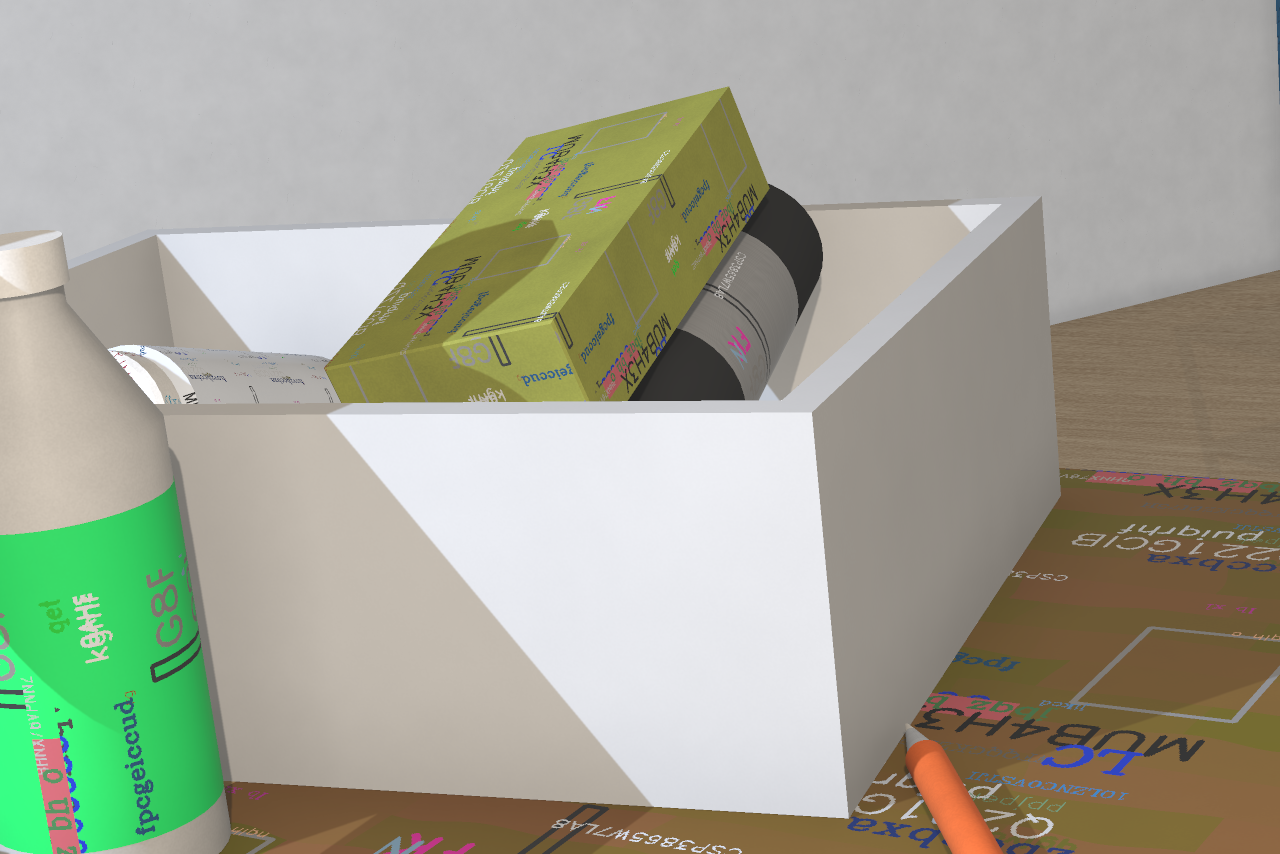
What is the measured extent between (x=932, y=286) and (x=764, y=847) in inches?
8.24

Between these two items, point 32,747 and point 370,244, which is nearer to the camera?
point 32,747

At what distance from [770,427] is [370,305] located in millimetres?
399

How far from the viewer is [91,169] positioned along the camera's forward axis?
10.516ft

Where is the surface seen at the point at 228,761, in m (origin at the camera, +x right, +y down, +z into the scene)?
(-0.129, 0.105, 0.763)

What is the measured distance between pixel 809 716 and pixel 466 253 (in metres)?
0.227

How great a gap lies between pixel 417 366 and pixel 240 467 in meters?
0.070

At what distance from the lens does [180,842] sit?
697 mm

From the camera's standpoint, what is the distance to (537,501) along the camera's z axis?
2.285 feet

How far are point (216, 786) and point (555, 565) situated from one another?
0.120 meters

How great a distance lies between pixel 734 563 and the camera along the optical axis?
679 millimetres

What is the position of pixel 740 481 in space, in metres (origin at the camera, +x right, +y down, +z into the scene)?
(0.028, 0.015, 0.672)

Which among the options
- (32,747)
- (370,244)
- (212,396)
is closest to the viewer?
(32,747)

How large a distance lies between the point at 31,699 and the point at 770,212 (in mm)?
351

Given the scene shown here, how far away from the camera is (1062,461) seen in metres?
3.253

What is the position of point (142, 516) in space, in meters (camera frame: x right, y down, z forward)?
(-0.139, 0.025, 0.676)

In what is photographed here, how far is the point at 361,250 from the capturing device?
102.4cm

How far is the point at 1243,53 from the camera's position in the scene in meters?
4.083

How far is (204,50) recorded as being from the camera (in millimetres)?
3247

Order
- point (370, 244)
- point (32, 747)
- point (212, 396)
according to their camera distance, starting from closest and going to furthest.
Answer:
point (32, 747) → point (212, 396) → point (370, 244)

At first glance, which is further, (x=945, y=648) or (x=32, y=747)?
(x=945, y=648)

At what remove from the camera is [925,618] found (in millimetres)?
767
